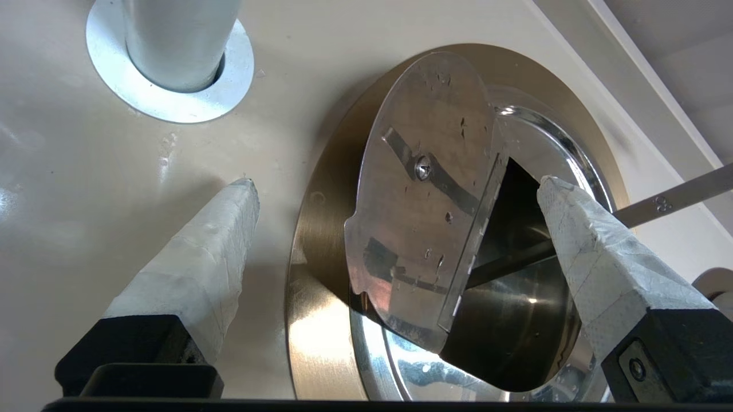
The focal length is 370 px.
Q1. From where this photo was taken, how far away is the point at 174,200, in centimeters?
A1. 14.8 cm

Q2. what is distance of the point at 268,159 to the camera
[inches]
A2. 6.6 in

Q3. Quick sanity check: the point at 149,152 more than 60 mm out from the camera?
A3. yes

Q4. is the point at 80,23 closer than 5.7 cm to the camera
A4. no

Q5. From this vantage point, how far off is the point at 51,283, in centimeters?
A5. 12.5 cm

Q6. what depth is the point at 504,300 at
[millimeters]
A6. 238 mm

